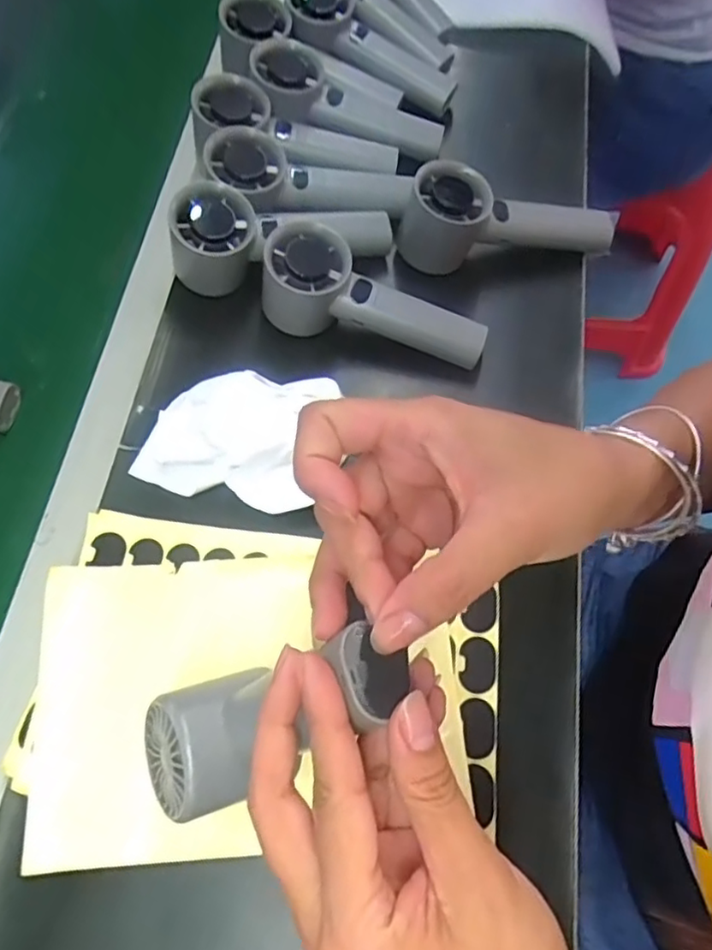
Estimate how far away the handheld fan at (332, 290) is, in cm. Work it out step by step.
Edges: (266, 240), (471, 369)
Actual size ≈ 16.4 cm
Size in the image = sqrt((471 - 266)^2 + (369 - 240)^2) = 242 px
Focal length ≈ 620 px
Depth = focal length * actual size / size in the image = 620 * 16.4 / 242 = 42.0 cm
